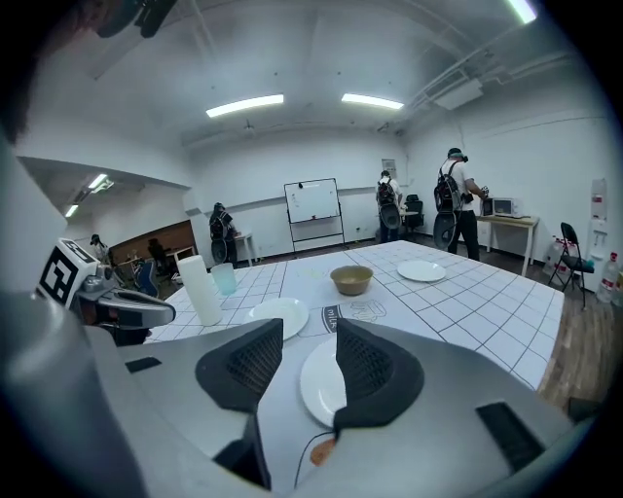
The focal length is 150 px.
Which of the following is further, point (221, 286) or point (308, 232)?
point (308, 232)

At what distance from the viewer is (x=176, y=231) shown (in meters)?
3.043

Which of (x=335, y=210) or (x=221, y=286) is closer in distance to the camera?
(x=221, y=286)

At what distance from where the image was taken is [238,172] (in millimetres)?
3131

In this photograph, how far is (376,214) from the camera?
3804 mm

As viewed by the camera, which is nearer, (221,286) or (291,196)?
(221,286)

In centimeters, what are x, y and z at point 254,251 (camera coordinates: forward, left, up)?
(362.5, 139.0, -12.9)

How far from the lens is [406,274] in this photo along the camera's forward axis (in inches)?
16.08

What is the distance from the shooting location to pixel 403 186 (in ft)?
12.062

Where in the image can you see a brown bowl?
(352,279)

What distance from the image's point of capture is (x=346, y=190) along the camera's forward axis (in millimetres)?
3580

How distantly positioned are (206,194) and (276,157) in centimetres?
195.3

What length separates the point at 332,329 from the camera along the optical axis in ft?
0.878

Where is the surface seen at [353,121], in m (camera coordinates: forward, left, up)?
(2.961, -1.129, 3.163)

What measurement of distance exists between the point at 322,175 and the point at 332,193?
1.763 feet

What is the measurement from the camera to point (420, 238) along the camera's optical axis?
3299 mm

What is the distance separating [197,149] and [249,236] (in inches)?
106.73

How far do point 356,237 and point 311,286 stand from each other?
3.681 m
